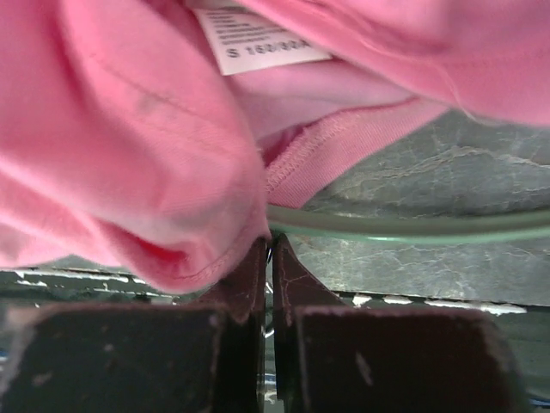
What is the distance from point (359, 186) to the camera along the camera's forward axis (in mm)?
143

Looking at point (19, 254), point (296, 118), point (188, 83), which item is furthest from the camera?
point (19, 254)

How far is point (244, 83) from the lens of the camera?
108 mm

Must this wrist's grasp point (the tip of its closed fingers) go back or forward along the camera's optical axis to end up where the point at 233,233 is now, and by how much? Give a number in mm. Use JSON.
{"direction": "back", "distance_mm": 26}

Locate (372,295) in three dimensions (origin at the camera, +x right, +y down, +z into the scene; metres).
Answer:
(0.048, 0.043, 0.165)

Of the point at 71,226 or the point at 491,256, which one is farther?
the point at 491,256

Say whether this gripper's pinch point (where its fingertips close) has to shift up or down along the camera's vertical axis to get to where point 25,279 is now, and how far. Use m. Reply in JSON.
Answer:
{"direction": "down", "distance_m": 0.021}

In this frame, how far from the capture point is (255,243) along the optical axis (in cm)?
13.2

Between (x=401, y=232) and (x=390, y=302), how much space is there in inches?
1.69

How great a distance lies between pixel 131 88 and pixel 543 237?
0.577ft

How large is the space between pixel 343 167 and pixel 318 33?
52mm

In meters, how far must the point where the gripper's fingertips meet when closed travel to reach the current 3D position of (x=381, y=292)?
0.061

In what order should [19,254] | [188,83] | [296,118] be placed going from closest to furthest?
[188,83], [296,118], [19,254]

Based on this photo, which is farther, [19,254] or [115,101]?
[19,254]

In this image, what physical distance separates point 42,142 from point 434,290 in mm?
170

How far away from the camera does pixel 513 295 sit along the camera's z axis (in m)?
0.160

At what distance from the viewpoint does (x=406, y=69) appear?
0.107 metres

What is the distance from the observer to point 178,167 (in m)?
0.108

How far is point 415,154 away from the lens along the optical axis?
13.6cm

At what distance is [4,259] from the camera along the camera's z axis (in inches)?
5.85

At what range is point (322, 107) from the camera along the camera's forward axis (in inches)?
4.75

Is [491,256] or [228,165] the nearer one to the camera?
[228,165]

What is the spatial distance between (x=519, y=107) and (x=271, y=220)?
0.099 m

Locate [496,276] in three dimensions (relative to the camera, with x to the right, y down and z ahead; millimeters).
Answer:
(104, 33, 157)

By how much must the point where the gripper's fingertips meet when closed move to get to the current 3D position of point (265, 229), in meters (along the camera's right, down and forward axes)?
(-0.002, -0.008, -0.017)

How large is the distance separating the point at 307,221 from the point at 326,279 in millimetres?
38

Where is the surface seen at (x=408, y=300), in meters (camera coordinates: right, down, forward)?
(0.066, 0.046, 0.165)
